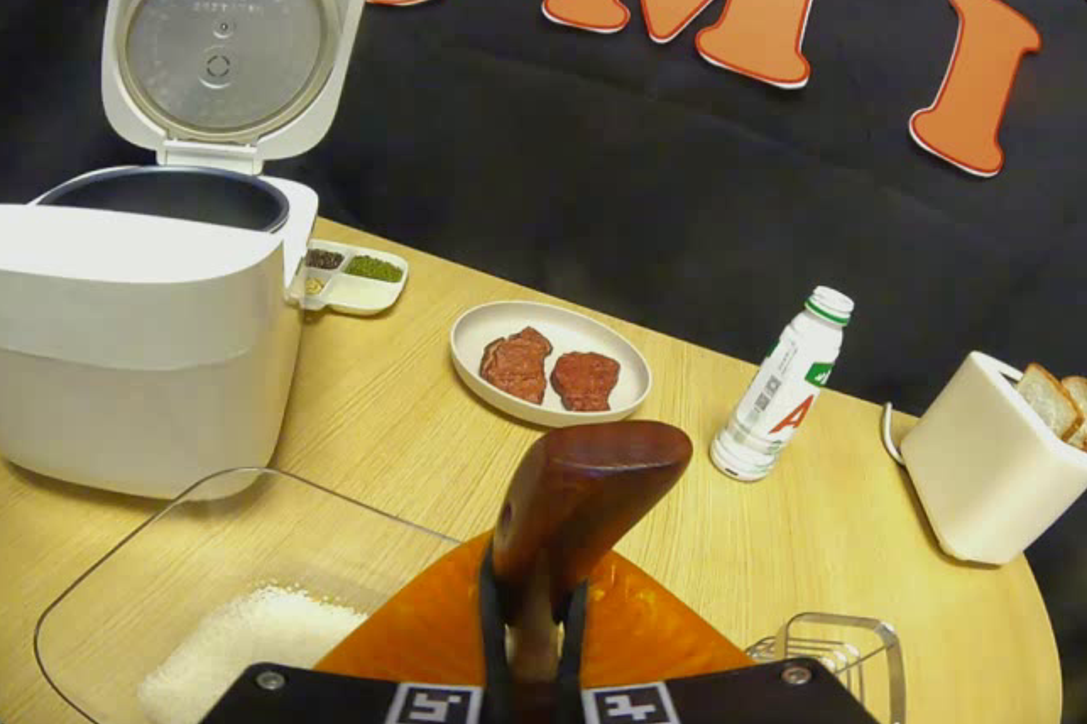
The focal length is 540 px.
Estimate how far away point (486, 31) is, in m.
0.665
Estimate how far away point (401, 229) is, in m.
0.840
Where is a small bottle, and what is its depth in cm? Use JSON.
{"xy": [797, 369], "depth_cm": 38.2}
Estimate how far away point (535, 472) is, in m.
0.079
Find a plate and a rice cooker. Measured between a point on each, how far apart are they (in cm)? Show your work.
Plate: at (489, 322), depth ≈ 57.9 cm
Rice cooker: at (105, 288), depth ≈ 17.2 cm
Gap across the image ≈ 13.7 cm
Depth gap = 57.9 − 17.2 = 40.7 cm
Total distance = √(gap across the image² + depth gap²) = √(13.7² + 40.7²) = 42.9 cm
